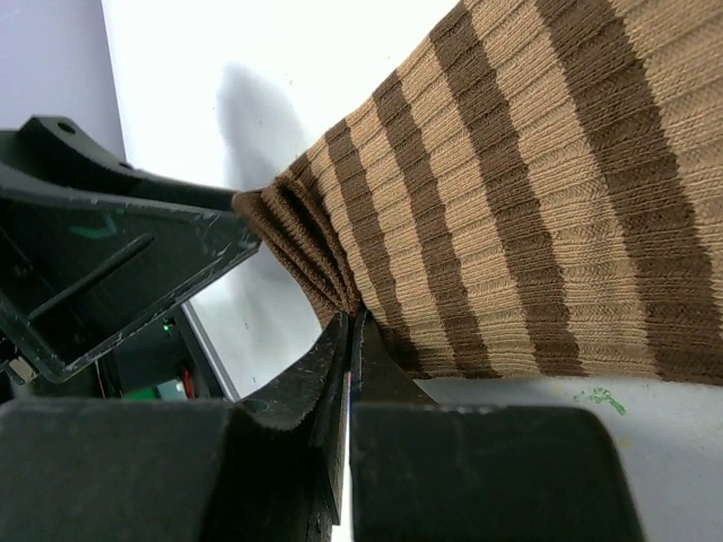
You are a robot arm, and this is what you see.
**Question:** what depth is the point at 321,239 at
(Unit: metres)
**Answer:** Somewhere near 0.148 metres.

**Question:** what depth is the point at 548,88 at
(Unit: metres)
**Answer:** Somewhere near 0.077 metres.

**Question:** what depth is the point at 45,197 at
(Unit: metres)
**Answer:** Somewhere near 0.140 metres.

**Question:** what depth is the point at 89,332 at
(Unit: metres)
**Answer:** Somewhere near 0.162 metres.

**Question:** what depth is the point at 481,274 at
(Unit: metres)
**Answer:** Somewhere near 0.097 metres.

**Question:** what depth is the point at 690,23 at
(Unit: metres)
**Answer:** Somewhere near 0.059 metres.

